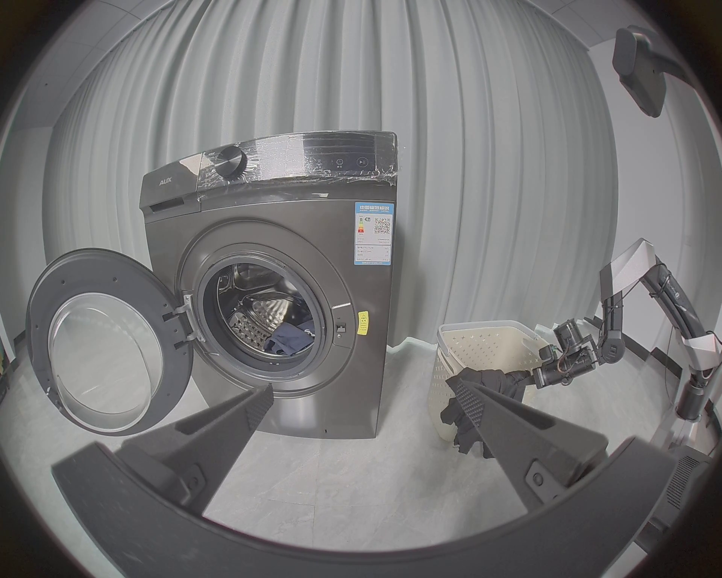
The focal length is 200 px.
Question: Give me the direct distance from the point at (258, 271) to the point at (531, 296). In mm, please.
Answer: Straight line: 1581mm.

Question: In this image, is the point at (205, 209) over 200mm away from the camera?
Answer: yes

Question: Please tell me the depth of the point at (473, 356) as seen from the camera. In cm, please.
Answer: I'd estimate 69.0cm.

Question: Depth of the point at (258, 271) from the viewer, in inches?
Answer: That's 26.0in.

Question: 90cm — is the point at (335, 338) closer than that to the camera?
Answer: yes

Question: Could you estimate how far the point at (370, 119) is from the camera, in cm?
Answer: It's roughly 67.2cm from the lens.

